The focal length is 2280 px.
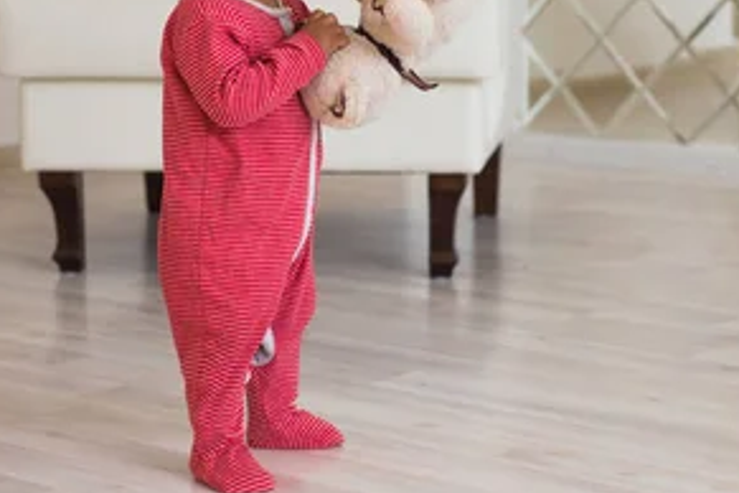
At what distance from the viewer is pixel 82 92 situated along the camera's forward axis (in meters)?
3.21

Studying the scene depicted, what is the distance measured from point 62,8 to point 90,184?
3.39 feet

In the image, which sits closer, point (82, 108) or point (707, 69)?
point (82, 108)

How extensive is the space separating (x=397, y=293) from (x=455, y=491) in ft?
3.19

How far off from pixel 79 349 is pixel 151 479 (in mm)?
600

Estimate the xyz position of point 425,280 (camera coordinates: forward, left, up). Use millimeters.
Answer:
(3212, -79, -48)

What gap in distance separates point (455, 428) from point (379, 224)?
1291 millimetres

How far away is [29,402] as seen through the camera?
2569 millimetres

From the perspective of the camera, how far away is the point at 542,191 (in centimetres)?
397

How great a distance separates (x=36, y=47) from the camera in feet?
10.4

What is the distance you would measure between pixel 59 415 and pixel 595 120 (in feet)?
6.68

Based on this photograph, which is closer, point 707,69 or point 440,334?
point 440,334

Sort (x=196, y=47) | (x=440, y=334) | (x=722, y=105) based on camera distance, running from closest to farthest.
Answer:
(x=196, y=47), (x=440, y=334), (x=722, y=105)

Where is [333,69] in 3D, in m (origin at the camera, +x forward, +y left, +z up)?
(2.15, 0.03, 0.17)

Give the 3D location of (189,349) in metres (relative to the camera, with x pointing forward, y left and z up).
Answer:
(2.20, 0.17, -0.10)

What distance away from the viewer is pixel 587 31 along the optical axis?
14.1ft

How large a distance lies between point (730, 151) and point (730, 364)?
1.54m

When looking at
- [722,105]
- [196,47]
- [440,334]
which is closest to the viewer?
[196,47]

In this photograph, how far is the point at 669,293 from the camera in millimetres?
3085

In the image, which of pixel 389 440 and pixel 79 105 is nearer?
pixel 389 440

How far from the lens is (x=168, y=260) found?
7.19ft

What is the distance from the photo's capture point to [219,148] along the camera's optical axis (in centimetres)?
217

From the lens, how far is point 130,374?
106 inches
